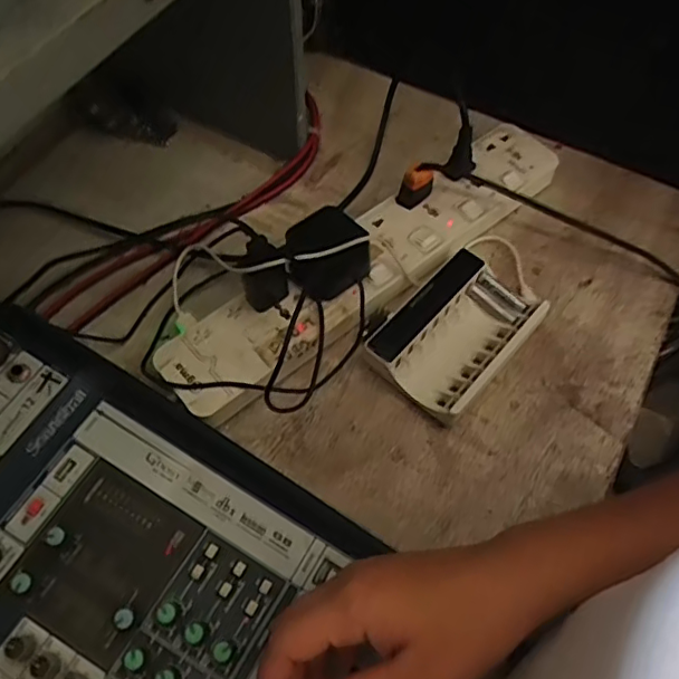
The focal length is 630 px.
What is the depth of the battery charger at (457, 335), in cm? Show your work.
Edges: (498, 280), (401, 390)
True size ≈ 11.2 cm
Apparent size = sqrt((498 - 401)^2 + (390 - 280)^2) = 147 px
Distance from the camera = focal length * true size / apparent size = 630 * 11.2 / 147 = 48.0 cm
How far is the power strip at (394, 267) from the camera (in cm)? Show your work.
Edges: (169, 381), (551, 150)
True size ≈ 36.1 cm
Apparent size = sqrt((551 - 169)^2 + (381 - 150)^2) = 446 px
Distance from the camera = focal length * true size / apparent size = 630 * 36.1 / 446 = 51.0 cm
